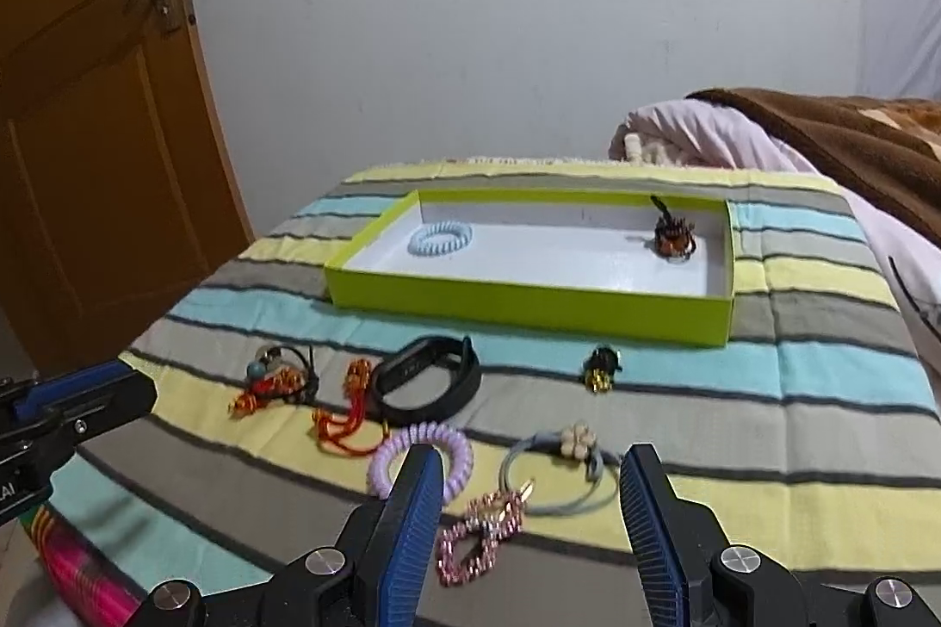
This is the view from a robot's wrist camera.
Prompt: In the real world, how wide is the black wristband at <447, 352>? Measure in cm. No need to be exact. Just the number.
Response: 6

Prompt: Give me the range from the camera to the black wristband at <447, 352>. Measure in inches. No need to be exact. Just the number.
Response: 12

